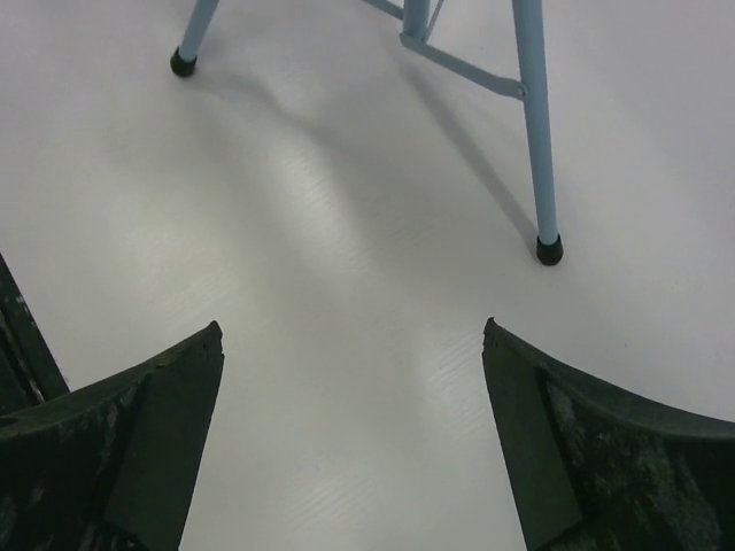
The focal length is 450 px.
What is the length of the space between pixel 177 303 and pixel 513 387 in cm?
32.3

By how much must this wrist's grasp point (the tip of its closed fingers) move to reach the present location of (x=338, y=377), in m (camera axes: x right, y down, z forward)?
(-0.020, 0.059, 0.211)

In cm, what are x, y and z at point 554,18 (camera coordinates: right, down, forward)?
(15.8, -22.3, 38.3)

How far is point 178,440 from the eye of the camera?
11.3 cm

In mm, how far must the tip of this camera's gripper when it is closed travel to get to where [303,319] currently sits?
223

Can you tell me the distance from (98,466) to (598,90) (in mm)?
426

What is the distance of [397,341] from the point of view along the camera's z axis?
1.184ft

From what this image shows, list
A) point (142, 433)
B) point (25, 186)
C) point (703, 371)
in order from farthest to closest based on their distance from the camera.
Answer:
point (25, 186) > point (703, 371) > point (142, 433)

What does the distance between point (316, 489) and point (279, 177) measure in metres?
0.255

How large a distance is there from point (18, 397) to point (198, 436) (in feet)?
1.160

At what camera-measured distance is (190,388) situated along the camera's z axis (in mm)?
120

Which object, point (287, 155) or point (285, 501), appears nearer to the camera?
point (285, 501)

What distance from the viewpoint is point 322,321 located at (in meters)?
0.365

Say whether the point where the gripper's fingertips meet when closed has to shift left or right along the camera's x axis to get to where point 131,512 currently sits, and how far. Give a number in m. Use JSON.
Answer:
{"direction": "left", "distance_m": 0.043}

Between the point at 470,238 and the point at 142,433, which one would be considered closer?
the point at 142,433

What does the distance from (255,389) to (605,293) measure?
11.44 inches

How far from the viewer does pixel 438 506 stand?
346 mm

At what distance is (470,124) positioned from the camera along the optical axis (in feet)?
1.236

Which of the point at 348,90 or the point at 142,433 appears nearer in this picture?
the point at 142,433

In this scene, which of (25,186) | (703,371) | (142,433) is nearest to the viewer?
(142,433)

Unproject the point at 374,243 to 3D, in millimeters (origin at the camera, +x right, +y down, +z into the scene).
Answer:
(4, -28, 370)

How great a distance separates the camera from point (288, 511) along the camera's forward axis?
351 mm

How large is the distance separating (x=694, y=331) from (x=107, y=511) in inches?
15.94

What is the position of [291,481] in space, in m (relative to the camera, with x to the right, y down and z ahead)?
(-0.063, 0.161, 0.354)

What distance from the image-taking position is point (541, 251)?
35.2 centimetres

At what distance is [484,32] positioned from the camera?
0.385m

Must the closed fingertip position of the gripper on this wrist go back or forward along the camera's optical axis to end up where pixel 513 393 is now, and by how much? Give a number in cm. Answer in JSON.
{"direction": "back", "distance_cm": 3.1}
